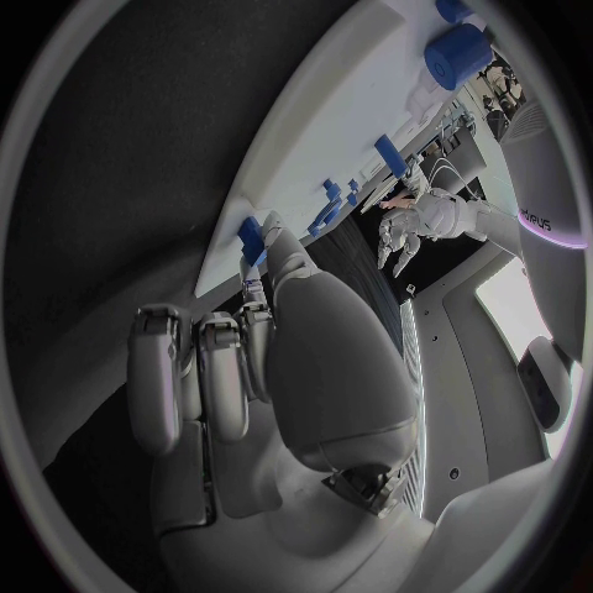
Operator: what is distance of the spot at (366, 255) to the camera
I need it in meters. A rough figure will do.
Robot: 2.1 m
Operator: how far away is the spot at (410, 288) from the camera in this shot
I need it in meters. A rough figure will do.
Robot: 2.5 m
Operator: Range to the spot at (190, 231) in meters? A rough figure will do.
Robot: 0.1 m
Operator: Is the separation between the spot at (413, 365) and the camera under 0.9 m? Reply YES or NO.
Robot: NO
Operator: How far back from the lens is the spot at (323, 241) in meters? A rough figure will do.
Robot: 1.2 m
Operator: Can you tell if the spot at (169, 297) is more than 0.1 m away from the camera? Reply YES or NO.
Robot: YES
